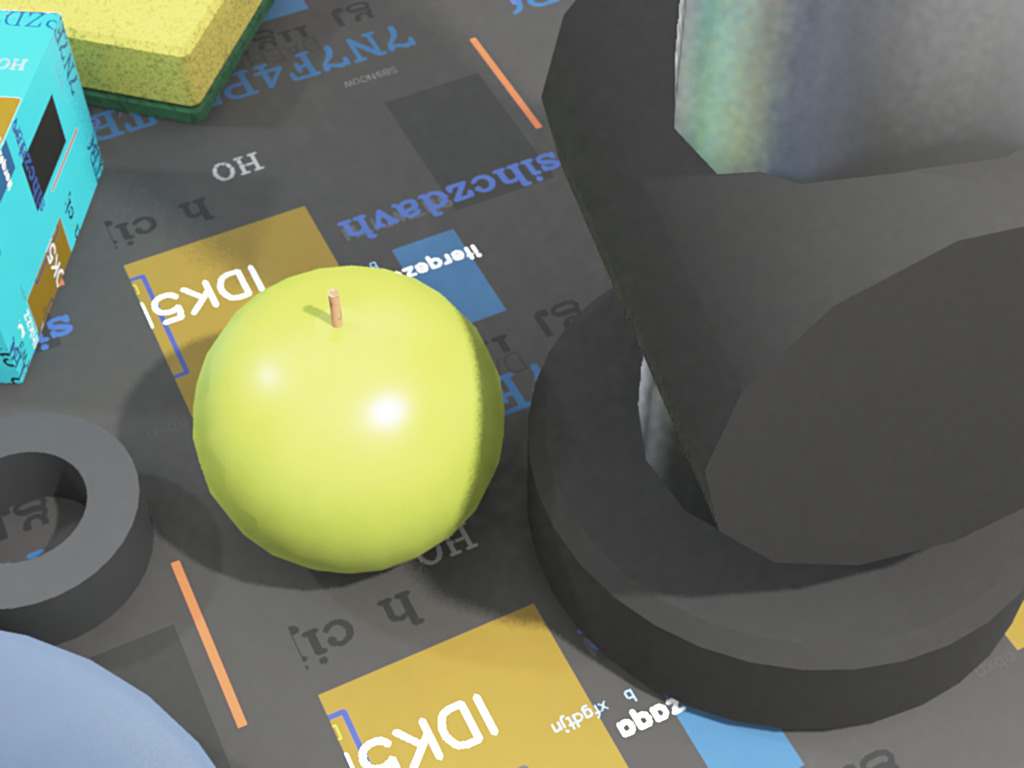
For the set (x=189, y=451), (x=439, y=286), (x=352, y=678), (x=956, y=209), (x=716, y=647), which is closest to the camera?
(x=956, y=209)

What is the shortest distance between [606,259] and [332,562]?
0.09 m

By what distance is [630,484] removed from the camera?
0.34 meters

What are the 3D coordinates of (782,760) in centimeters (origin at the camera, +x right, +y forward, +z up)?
(6.0, 34.0, -8.4)

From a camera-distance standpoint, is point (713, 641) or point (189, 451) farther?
point (189, 451)

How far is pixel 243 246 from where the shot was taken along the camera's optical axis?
44.2 cm

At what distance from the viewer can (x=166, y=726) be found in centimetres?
32.2

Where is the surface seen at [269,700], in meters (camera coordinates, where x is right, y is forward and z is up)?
(-0.056, 0.350, -0.073)

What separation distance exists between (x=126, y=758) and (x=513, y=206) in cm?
20.2

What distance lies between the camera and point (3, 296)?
1.285ft

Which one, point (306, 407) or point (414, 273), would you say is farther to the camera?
point (414, 273)

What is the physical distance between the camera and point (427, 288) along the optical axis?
354mm

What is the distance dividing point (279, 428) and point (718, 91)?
0.407 feet

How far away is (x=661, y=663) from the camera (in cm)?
33.7

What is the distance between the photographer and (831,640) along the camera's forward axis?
320 millimetres

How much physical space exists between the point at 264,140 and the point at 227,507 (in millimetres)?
164

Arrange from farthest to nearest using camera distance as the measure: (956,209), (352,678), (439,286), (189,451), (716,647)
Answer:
(439,286)
(189,451)
(352,678)
(716,647)
(956,209)

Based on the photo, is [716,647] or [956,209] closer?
[956,209]

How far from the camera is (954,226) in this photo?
0.24 metres

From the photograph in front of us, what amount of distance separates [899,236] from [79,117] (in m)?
0.28

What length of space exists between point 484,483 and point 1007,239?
147mm

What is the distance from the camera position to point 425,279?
433 millimetres

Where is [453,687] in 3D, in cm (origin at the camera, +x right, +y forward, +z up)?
(-1.3, 35.2, -7.0)
